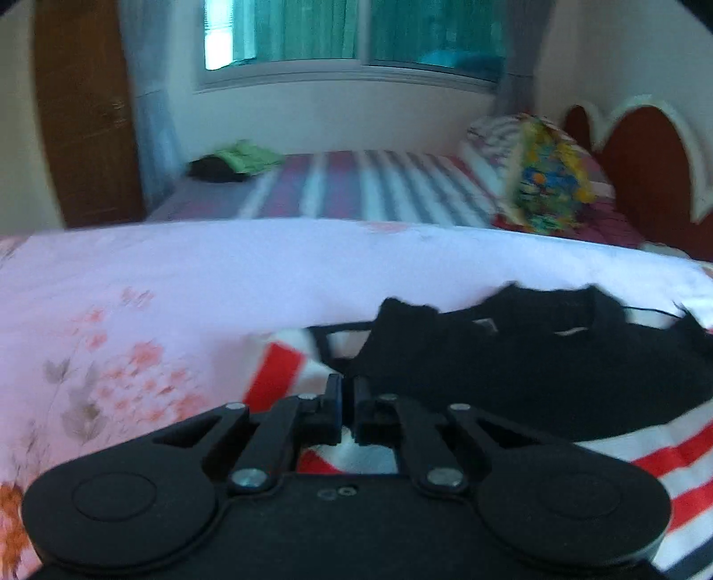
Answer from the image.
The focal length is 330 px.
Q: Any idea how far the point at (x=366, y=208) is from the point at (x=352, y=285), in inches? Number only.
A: 32.1
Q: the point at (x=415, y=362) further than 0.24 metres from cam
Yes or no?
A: no
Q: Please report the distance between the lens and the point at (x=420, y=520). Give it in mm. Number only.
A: 48
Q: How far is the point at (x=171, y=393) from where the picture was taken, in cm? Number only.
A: 17.4
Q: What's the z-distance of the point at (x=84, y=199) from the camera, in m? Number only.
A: 1.571
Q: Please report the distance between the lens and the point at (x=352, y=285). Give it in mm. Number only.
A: 258
